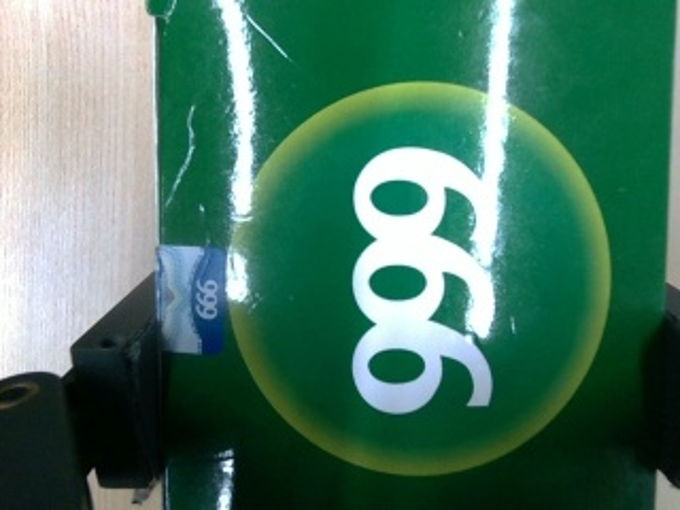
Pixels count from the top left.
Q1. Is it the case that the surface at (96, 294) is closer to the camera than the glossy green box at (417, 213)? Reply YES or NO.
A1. NO

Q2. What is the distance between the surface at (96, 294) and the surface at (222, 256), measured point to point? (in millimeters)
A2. 134 millimeters

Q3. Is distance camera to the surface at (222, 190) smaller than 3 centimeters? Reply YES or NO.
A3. NO

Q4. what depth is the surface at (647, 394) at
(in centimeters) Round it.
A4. 7 centimeters

